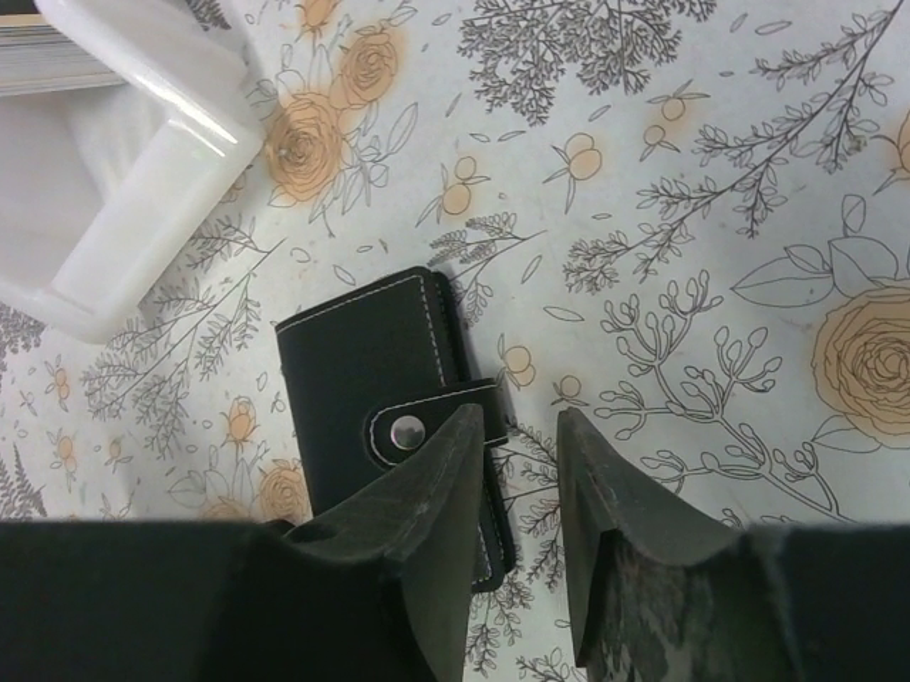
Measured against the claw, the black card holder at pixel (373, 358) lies left.
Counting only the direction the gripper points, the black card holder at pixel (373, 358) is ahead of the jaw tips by 0.049 m.
